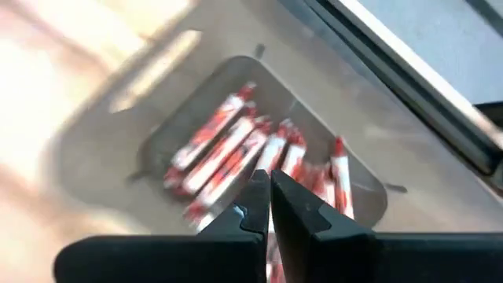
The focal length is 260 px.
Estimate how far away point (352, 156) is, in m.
0.200
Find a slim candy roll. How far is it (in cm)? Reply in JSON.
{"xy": [184, 157], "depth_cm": 17.8}
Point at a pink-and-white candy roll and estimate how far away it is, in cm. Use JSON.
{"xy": [339, 161], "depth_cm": 18.6}
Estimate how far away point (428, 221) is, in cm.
20.8
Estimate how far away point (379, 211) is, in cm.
19.9
